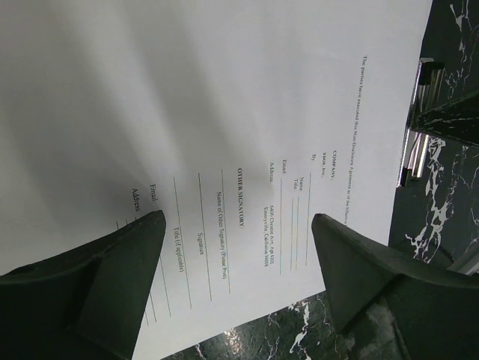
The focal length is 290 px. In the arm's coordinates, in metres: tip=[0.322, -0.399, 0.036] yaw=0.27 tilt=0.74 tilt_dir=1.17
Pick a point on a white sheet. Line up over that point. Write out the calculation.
White sheet: at (224, 112)
Spot straight below the gripper: (218, 206)
Gap right in the image ≈ 0.003 m
Gap up in the image ≈ 0.052 m
Image right, in the arm's axes = (cos(yaw), sin(yaw)) = (cos(0.27), sin(0.27)) = (0.964, 0.267)
Image up, in the arm's axes = (-sin(yaw), cos(yaw)) = (-0.267, 0.964)
Move = gap right × image right + gap up × image up = 0.003 × (0.964, 0.267) + 0.052 × (-0.267, 0.964) = (-0.011, 0.051) m
Goal = tip + move = (0.322, -0.399) + (-0.011, 0.051) = (0.311, -0.348) m
Distance to move = √((-0.011)² + 0.051²) = 0.052 m
Lined up before the move (within 0.02 m)? 0.052 ≥ 0.02, so no
